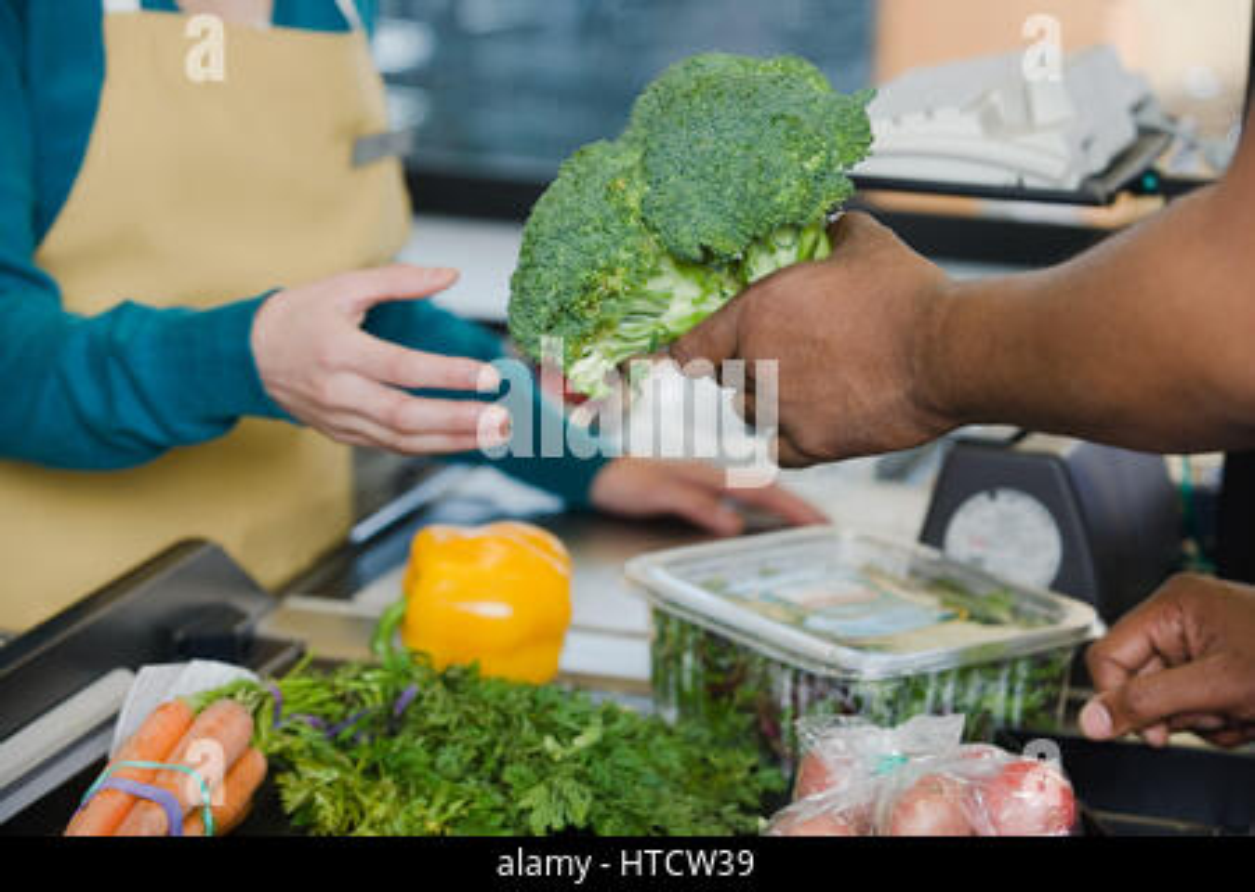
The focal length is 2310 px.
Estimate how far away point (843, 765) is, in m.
1.005
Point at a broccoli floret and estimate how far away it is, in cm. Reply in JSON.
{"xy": [684, 207], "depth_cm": 99.3}
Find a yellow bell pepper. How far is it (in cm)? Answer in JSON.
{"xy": [489, 597], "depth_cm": 123.3}
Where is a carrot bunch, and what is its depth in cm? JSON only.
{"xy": [179, 773], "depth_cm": 106.0}
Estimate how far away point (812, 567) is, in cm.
124.1
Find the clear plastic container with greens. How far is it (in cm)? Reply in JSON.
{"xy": [852, 634], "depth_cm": 113.4}
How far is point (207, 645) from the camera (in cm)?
126.6
